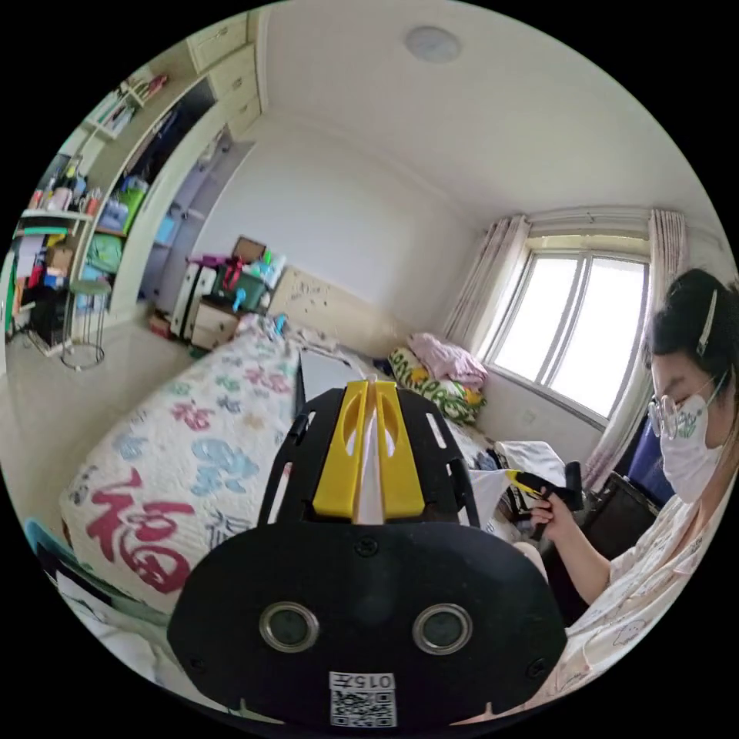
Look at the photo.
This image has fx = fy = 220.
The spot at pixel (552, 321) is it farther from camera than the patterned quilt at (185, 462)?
yes
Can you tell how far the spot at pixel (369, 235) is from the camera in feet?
9.9
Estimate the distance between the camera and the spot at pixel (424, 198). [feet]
9.8
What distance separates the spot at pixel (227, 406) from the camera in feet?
2.6
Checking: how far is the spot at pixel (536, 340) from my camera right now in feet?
8.0
